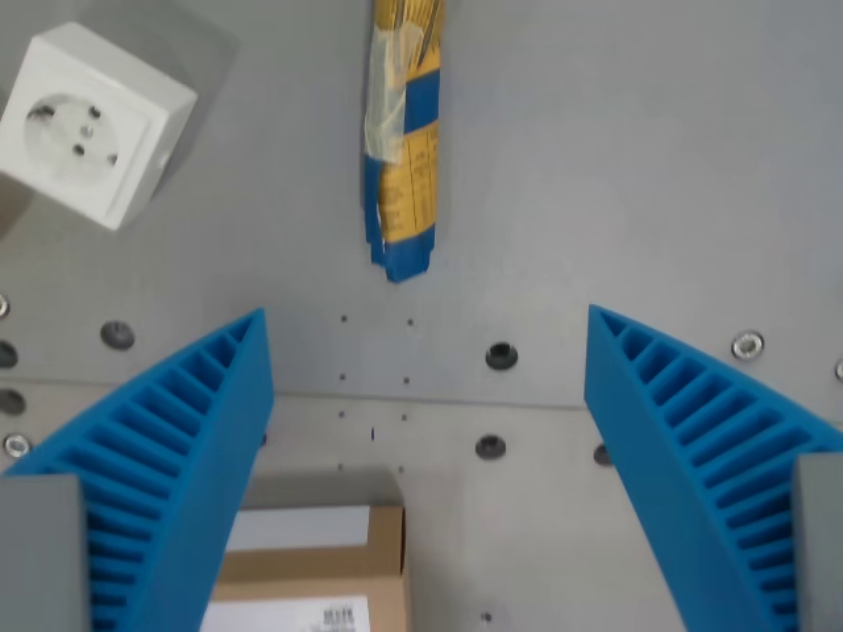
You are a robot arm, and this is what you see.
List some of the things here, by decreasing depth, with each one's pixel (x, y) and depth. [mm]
- cardboard box: [345, 569], 433 mm
- white power socket: [88, 125], 354 mm
- yellow and blue packet: [402, 111], 351 mm

